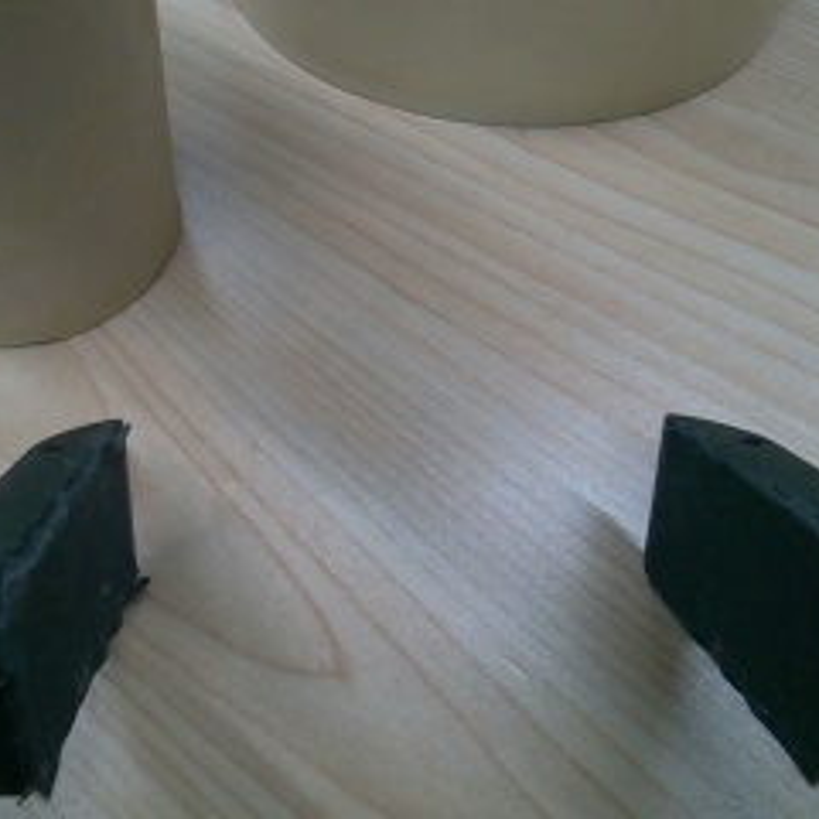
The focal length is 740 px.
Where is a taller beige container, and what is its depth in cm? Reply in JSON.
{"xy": [479, 59], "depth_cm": 13.6}
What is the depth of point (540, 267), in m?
0.130
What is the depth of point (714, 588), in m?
0.078
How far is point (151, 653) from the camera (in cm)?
9.8
